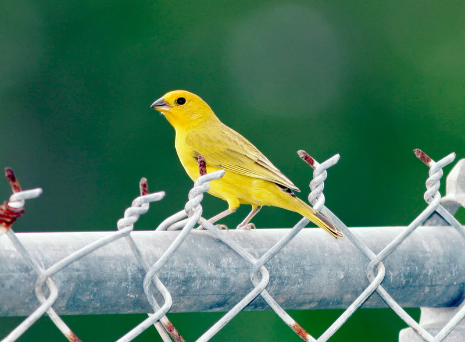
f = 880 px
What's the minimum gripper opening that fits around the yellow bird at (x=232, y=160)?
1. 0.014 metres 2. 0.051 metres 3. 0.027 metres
2
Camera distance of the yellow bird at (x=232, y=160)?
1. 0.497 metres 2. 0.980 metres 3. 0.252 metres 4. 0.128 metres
1
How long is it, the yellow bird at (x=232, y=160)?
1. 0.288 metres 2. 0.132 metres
2
